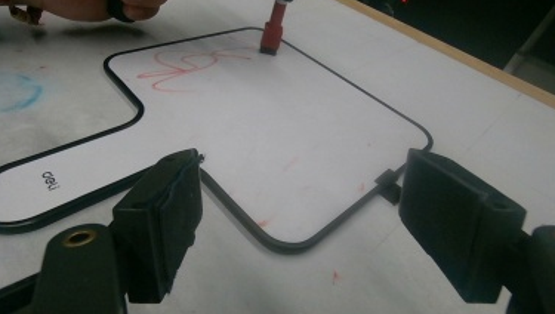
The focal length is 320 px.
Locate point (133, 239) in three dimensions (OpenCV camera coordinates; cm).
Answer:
(-3.0, 1.7, 6.6)

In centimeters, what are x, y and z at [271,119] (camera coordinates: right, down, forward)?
(-0.4, -2.5, 21.6)

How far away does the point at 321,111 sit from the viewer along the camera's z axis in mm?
232

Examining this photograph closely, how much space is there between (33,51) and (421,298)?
29.4 centimetres

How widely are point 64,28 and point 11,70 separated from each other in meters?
0.068

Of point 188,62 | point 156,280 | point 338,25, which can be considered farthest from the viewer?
point 338,25

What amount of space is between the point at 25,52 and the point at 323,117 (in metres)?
0.218

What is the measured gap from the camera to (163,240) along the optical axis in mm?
70

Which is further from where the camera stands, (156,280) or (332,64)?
(332,64)

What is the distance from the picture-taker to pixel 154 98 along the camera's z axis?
21.0 cm

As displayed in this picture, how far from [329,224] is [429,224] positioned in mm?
75

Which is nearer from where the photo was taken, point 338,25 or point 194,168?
point 194,168

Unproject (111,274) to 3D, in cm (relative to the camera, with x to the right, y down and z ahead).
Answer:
(-2.9, 2.0, 5.5)

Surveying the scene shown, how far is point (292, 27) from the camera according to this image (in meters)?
0.346

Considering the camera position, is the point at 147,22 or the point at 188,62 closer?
the point at 188,62

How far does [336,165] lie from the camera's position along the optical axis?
0.194 meters

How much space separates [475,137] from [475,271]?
21.5cm

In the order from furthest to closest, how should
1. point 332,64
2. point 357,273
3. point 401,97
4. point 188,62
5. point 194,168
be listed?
point 332,64 → point 401,97 → point 188,62 → point 357,273 → point 194,168

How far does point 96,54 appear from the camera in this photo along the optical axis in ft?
0.797

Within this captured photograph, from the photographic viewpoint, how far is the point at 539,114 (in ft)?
0.980

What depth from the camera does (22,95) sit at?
196 mm

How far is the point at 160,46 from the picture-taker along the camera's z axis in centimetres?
26.2

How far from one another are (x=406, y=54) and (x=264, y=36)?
16.7 cm
